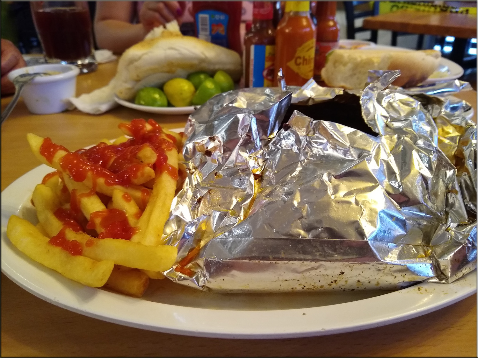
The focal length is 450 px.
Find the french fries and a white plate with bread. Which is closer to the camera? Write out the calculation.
French fries: pixel (104, 208), depth ≈ 28.3 cm
White plate with bread: pixel (387, 59), depth ≈ 48.2 cm
Comparison: 28.3 < 48.2
Closer: french fries
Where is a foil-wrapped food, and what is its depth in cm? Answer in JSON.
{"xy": [326, 190], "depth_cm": 27.8}
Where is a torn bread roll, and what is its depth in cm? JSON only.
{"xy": [158, 66], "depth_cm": 48.8}
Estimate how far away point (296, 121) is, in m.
0.31
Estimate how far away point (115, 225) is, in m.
0.28
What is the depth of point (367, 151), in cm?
29.1
